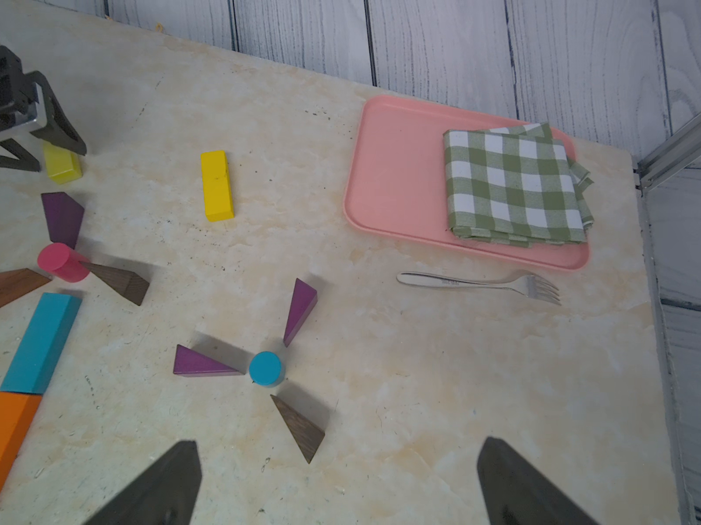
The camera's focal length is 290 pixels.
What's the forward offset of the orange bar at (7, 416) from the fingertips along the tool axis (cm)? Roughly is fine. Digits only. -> 12
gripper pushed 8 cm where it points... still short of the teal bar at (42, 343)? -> Yes.
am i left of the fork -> Yes.
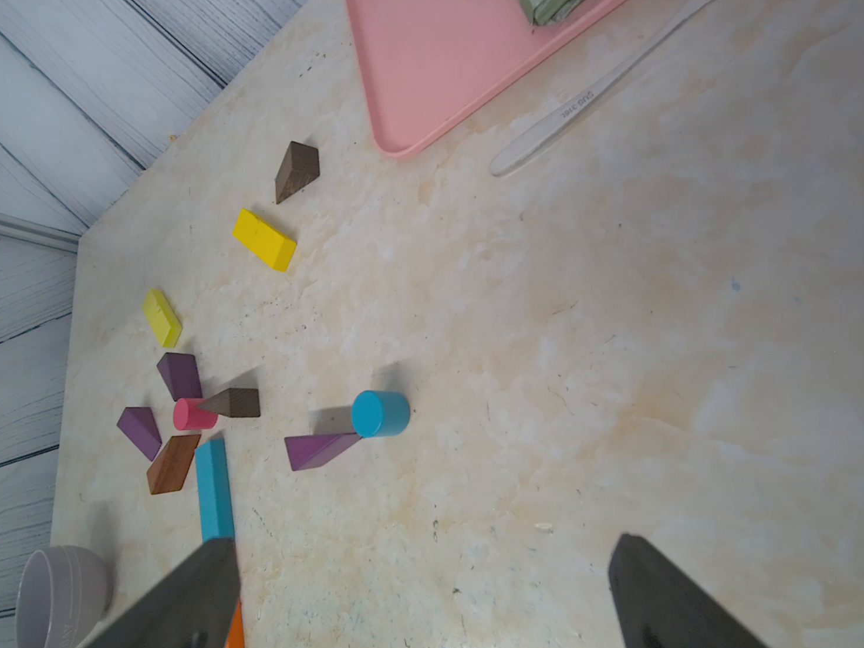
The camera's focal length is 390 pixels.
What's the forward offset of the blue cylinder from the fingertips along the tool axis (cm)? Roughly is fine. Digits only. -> 14
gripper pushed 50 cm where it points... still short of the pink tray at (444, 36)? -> No.
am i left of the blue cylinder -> No.
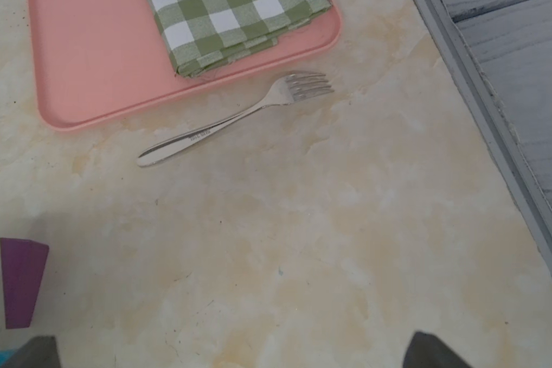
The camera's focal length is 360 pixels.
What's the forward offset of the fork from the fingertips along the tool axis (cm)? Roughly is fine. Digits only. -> 26
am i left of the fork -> Yes.
